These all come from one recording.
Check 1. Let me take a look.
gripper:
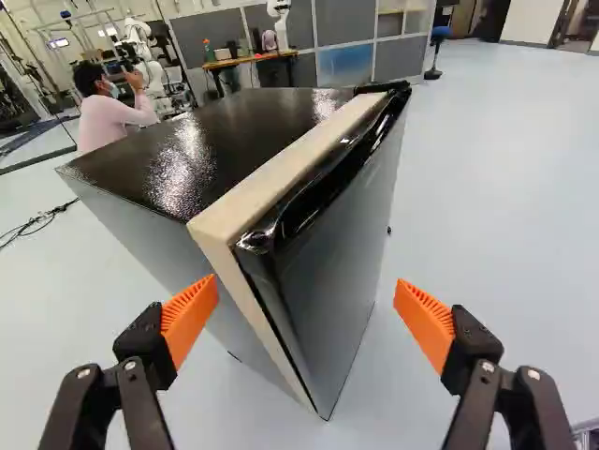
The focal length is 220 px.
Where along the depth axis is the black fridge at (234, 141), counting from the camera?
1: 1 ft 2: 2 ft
1: 1 ft

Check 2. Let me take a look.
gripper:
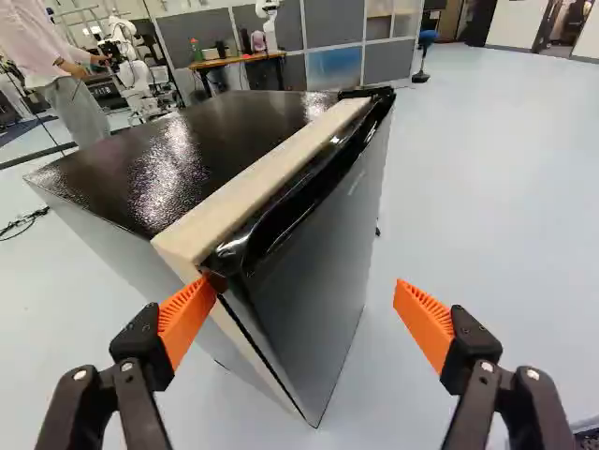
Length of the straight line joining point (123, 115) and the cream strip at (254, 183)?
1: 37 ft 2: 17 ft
2: 17 ft

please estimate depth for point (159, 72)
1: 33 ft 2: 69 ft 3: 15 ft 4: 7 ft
4: 7 ft

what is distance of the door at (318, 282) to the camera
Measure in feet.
1 ft

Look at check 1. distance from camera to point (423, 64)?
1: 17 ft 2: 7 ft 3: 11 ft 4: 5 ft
3: 11 ft

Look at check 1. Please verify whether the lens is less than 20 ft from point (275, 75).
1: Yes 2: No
1: Yes

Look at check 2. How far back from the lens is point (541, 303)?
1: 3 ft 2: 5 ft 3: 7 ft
1: 3 ft

